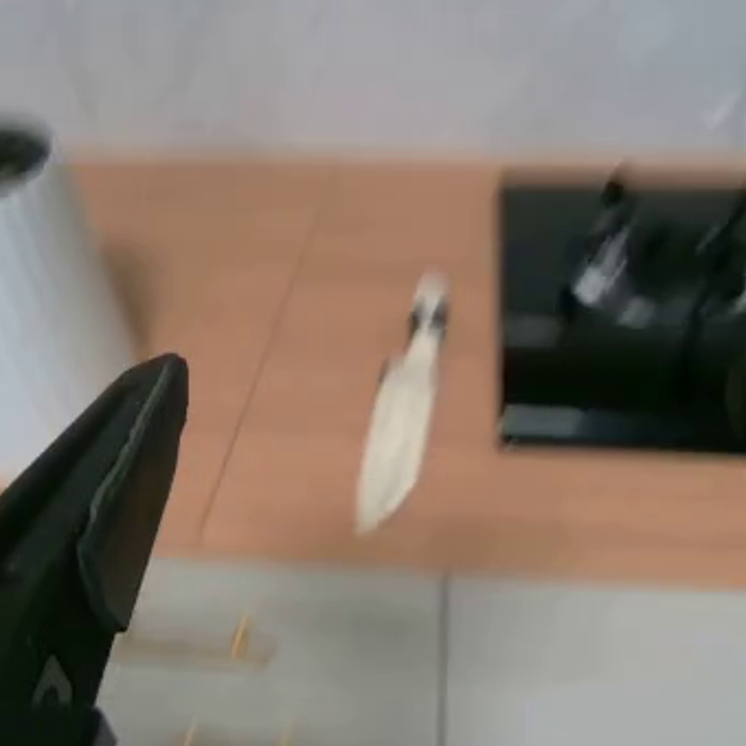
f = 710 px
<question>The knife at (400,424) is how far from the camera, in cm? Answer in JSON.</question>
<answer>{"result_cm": 48.2}</answer>
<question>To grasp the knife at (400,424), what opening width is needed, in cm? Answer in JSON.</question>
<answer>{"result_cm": 4.0}</answer>
